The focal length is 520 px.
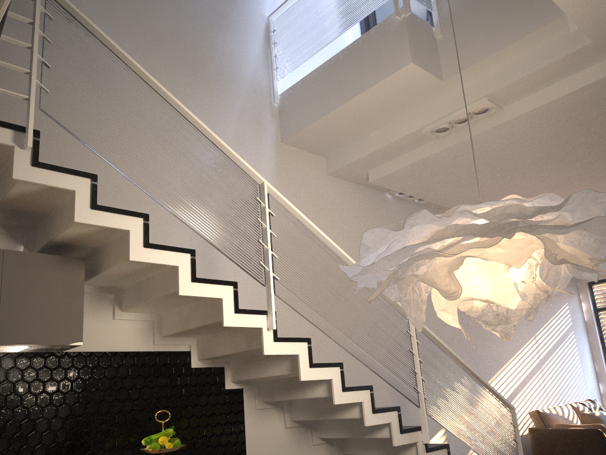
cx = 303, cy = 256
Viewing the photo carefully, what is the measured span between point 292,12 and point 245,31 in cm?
50

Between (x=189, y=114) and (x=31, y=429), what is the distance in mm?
2104

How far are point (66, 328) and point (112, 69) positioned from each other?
1.51 metres

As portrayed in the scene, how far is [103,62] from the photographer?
2.94 metres

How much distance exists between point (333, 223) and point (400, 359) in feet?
5.92

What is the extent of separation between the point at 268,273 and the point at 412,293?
145cm

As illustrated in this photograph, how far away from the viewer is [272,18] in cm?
546

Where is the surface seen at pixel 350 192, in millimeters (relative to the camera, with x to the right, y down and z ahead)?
(520, -700, 5723)

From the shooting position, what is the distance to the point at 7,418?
302cm

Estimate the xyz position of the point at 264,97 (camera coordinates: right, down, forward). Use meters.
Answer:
(-0.38, -1.56, 5.16)

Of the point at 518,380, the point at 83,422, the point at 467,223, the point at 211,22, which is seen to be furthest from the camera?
the point at 518,380

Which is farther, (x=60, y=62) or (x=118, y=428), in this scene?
(x=118, y=428)

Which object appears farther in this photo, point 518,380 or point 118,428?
point 518,380

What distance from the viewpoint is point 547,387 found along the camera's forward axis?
7793mm

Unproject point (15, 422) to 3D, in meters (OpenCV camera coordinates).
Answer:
(-1.67, 0.96, 3.04)

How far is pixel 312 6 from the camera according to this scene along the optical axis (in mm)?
4959

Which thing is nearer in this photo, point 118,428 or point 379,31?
point 118,428

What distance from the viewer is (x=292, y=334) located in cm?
465

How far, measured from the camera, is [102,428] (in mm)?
3356

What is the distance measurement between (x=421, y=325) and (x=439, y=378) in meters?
2.50

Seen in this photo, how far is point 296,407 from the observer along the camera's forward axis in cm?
435

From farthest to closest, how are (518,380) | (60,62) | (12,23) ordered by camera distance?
(518,380), (12,23), (60,62)

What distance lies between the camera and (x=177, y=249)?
3.02 m
